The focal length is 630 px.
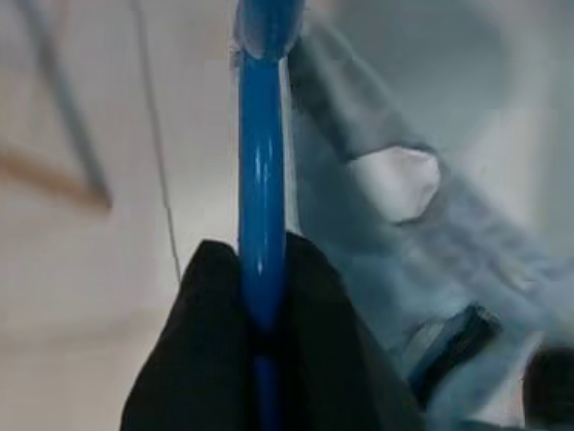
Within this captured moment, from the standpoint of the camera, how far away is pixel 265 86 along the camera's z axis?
0.087 metres

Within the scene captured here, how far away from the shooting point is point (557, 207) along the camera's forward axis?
1.918 ft

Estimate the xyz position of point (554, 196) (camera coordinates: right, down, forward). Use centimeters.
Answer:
(23.3, -1.8, 58.5)

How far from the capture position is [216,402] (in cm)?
6.6

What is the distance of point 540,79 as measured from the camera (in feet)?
1.960

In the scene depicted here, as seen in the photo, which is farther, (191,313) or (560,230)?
(560,230)

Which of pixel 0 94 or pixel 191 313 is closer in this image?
pixel 191 313

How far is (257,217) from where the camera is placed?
83 mm

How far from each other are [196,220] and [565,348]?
367 millimetres

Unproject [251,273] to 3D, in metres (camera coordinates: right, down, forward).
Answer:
(-0.005, 0.007, 0.082)

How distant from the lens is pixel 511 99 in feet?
1.955

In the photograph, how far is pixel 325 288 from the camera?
0.273ft

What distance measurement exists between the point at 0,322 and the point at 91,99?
304 mm

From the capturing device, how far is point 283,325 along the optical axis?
0.080 meters

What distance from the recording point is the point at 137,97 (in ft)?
2.308

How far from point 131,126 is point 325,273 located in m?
0.653

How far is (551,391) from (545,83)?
0.268 metres

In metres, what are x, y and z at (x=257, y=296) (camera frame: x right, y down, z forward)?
(-0.004, 0.010, 0.082)

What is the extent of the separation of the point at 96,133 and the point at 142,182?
8.6 cm

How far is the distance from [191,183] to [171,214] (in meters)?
0.042
